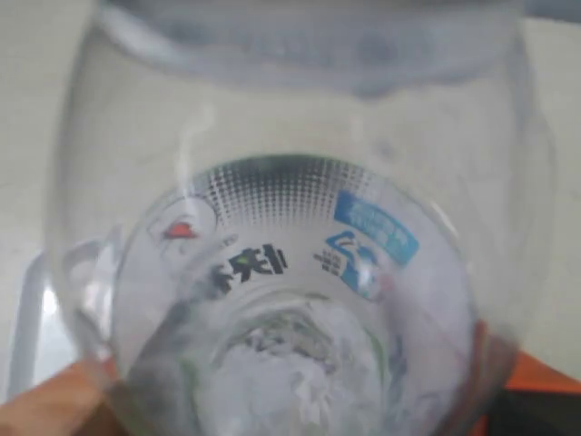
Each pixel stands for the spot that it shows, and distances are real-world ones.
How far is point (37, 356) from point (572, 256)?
40.4 cm

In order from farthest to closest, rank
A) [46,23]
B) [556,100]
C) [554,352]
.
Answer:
[46,23] > [556,100] > [554,352]

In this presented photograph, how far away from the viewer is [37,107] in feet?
1.582

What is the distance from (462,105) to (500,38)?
9.7cm

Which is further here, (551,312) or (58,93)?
(58,93)

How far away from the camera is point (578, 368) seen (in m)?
0.292

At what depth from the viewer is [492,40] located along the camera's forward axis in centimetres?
43.7

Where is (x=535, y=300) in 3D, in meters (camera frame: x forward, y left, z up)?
(0.319, -0.174, -0.071)

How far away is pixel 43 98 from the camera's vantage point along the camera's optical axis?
48.9cm

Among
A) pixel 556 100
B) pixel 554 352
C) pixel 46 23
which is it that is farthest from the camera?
pixel 46 23

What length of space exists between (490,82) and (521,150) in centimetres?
7.5

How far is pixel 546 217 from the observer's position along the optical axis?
349 mm

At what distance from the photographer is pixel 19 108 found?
0.486m

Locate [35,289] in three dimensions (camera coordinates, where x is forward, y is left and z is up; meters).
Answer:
(0.371, 0.208, -0.074)

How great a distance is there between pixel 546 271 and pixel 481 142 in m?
0.118

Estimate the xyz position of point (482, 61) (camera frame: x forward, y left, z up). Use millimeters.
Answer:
(426, -182, 131)

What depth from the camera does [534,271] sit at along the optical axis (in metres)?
0.330

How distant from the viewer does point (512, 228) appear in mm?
350

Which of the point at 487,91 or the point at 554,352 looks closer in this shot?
the point at 554,352

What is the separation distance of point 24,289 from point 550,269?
0.411 m

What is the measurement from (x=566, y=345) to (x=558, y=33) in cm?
30.7

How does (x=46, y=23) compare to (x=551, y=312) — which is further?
(x=46, y=23)

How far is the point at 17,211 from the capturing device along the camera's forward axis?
16.43 inches
